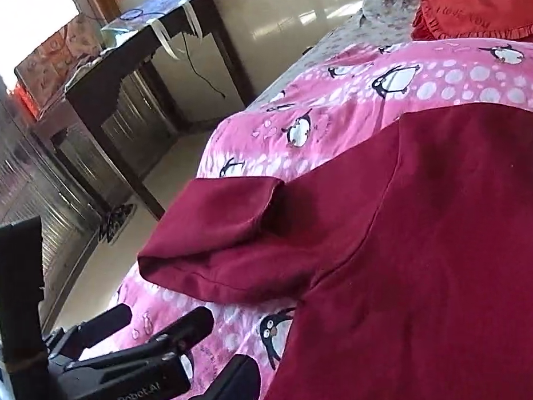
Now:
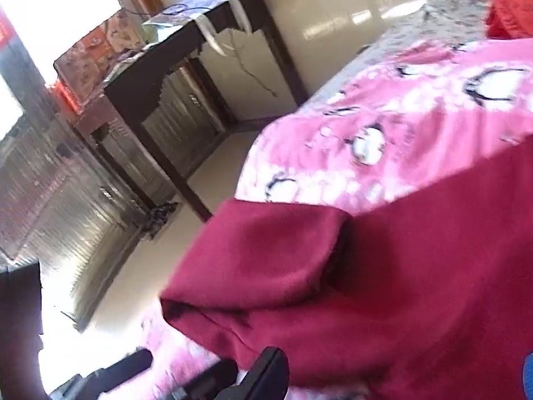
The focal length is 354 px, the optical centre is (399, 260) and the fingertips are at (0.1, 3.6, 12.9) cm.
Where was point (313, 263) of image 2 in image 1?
[257, 214]
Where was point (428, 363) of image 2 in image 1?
[337, 275]
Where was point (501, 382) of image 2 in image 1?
[388, 285]
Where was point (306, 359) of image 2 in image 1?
[251, 278]
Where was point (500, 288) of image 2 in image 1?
[385, 220]
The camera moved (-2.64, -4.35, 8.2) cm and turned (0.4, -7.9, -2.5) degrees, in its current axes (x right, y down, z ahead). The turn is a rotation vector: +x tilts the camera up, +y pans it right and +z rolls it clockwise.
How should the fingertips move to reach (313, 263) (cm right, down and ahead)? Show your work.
Same point in image 1: (257, 214)
Lens distortion: too large to triangulate
Depth by eye ~ 21.5 cm
Right of the camera ~ -5.4 cm
Down from the camera ~ 0.2 cm
Offset = (right, down, depth) - fingertips = (-5.4, 0.2, 21.5) - (0.1, 3.6, 12.9) = (-5.5, -3.4, 8.6) cm
Is that point where the fingertips would close? no
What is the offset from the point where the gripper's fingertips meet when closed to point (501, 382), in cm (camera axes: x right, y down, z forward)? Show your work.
Same point in image 1: (388, 285)
Lens distortion: too large to triangulate
Depth by eye ~ 16.9 cm
Right of the camera ~ 5.2 cm
Down from the camera ~ 6.3 cm
Offset = (right, down, depth) - fingertips = (5.2, 6.3, 16.9) - (0.1, 3.6, 12.9) = (5.1, 2.7, 4.0) cm
Is that point where the fingertips would close? no
